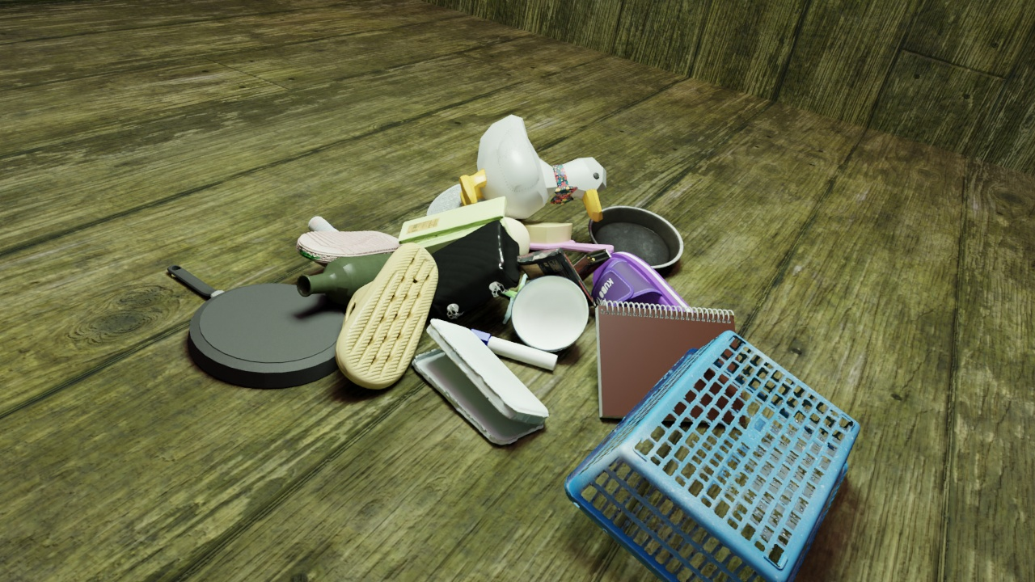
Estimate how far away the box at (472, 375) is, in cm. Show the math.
Edges: (430, 320), (541, 429)
Physical size parallel to the image plane ~ 21.0 cm
Size in the image = sqrt((541 - 430)**2 + (429 - 320)**2) = 156 px
Focal length ~ 740 px
Distance = focal length * physical size / size in the image = 740 * 21.0 / 156 = 99.6 cm
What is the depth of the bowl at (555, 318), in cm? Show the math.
Edges: (511, 313), (589, 313)
Physical size parallel to the image plane ~ 12.0 cm
Size in the image = 589 - 511 = 78 px
Distance = focal length * physical size / size in the image = 740 * 12.0 / 78 = 113.8 cm
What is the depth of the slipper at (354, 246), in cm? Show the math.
Edges: (296, 248), (400, 244)
Physical size parallel to the image plane ~ 17.1 cm
Size in the image = sqrt((400 - 296)**2 + (248 - 244)**2) = 104 px
Distance = focal length * physical size / size in the image = 740 * 17.1 / 104 = 121.7 cm
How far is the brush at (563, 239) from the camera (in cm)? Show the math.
Edges: (530, 242), (613, 246)
Physical size parallel to the image plane ~ 15.0 cm
Size in the image = sqrt((613 - 530)**2 + (246 - 242)**2) = 83 px
Distance = focal length * physical size / size in the image = 740 * 15.0 / 83 = 133.7 cm
